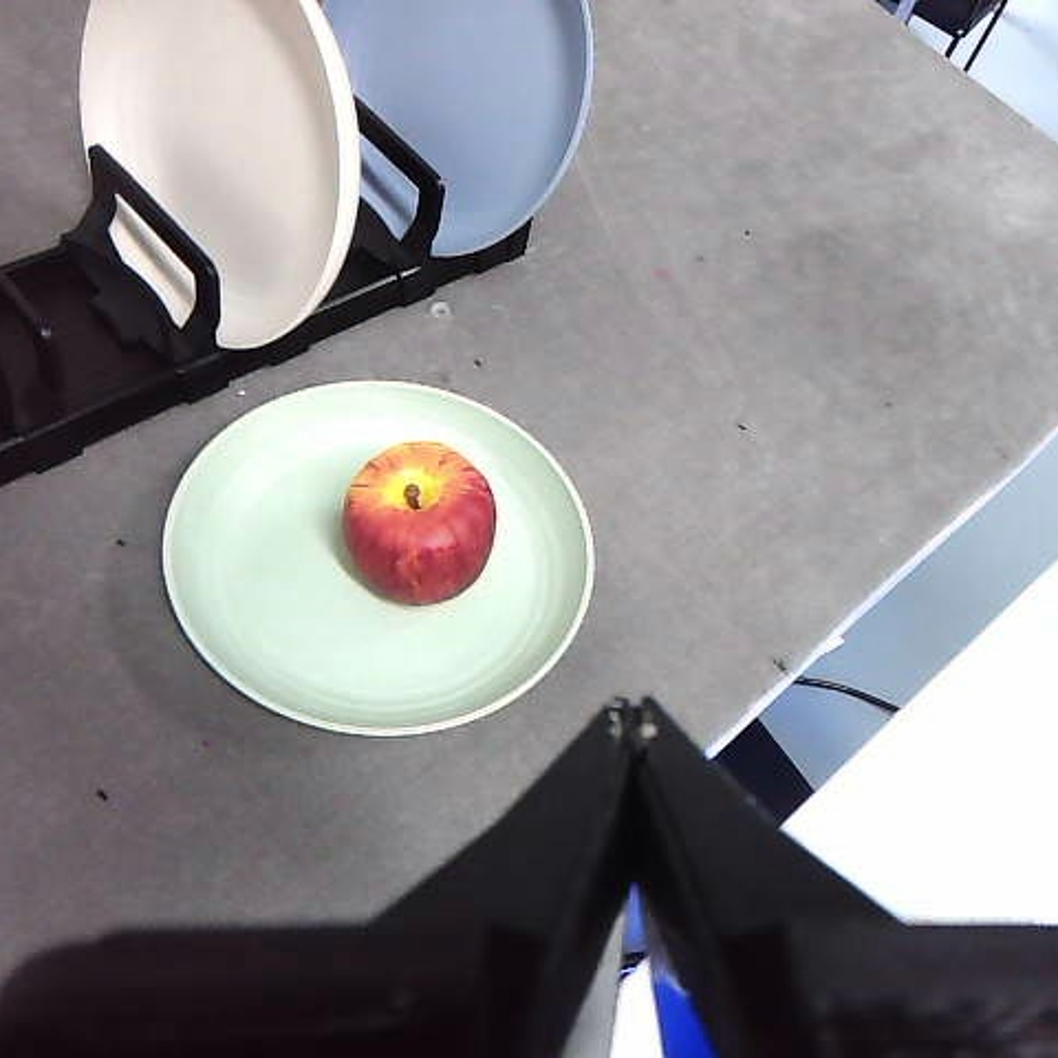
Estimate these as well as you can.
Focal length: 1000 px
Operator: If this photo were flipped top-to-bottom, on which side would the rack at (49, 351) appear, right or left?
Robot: left
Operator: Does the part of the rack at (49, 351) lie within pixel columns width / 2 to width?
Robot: no
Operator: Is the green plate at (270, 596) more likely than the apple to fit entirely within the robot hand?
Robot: no
